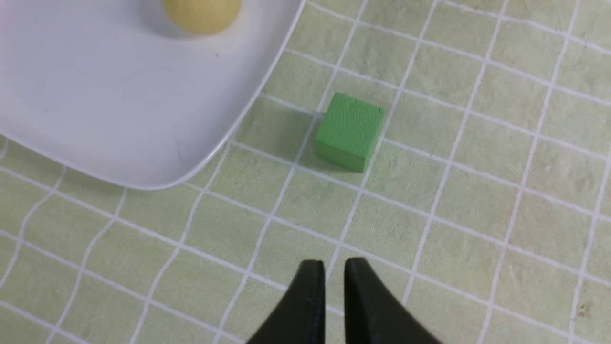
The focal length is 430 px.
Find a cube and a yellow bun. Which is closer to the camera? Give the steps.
Cube: pixel (351, 125), depth ≈ 26.4 cm
Yellow bun: pixel (202, 17), depth ≈ 29.5 cm
Compare the depths: 26.4 < 29.5
Closer: cube
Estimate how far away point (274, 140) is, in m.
0.301
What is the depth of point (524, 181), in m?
0.286
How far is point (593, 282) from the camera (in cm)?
26.7
